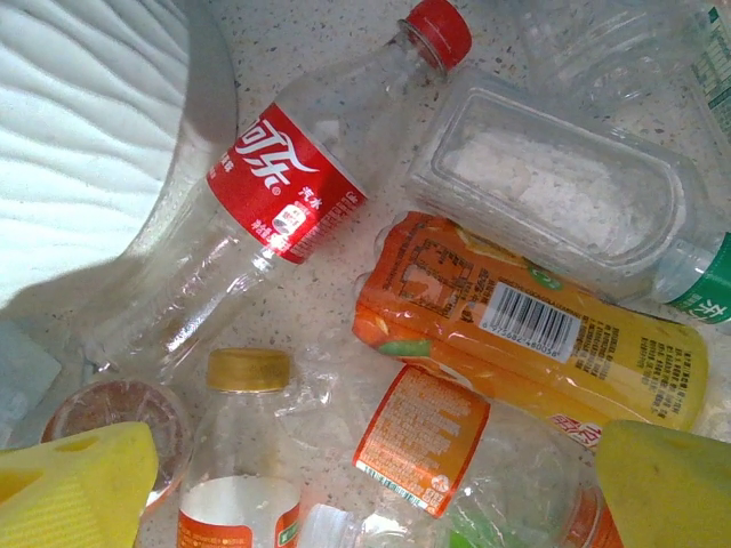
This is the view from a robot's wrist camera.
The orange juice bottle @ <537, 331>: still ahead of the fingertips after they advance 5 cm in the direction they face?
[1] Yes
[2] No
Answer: [1] Yes
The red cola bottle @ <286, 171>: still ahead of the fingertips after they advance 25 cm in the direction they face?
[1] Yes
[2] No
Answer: [2] No
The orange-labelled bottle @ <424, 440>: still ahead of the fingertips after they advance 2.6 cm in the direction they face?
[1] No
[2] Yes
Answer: [2] Yes
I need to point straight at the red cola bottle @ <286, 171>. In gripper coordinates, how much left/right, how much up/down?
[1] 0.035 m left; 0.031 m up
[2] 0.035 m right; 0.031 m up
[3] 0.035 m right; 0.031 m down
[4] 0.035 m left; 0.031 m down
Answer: [1] 0.035 m left; 0.031 m up
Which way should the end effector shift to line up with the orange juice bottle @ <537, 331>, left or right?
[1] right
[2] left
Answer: [1] right
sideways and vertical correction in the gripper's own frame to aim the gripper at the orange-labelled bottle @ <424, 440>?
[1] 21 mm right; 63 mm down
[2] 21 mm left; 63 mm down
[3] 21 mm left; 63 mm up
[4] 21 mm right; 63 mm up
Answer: [1] 21 mm right; 63 mm down
